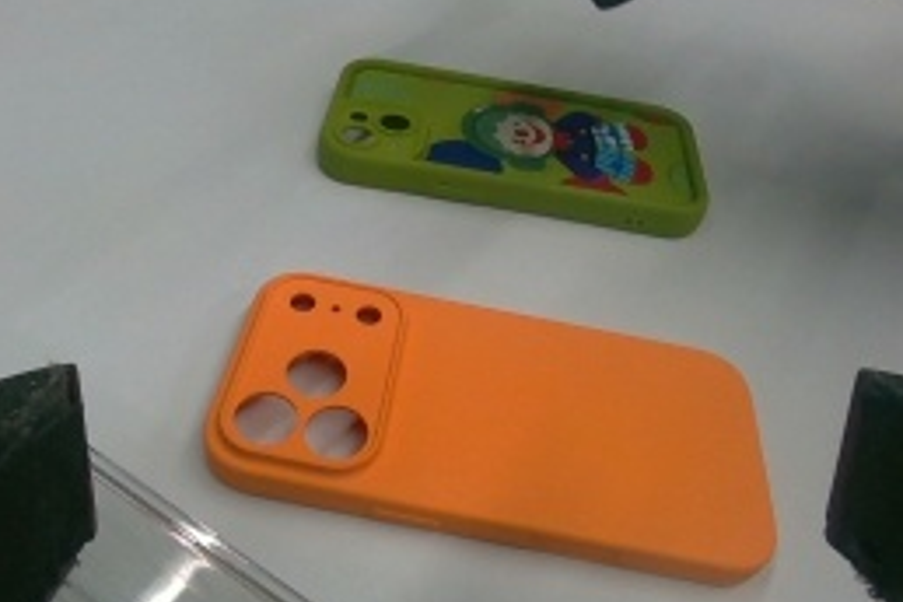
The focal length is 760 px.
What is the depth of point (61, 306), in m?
0.24
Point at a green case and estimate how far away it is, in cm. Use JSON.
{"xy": [516, 148], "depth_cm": 30.2}
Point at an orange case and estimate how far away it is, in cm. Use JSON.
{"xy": [491, 432], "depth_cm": 21.0}
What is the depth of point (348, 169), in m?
0.29
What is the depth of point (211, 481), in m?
0.20
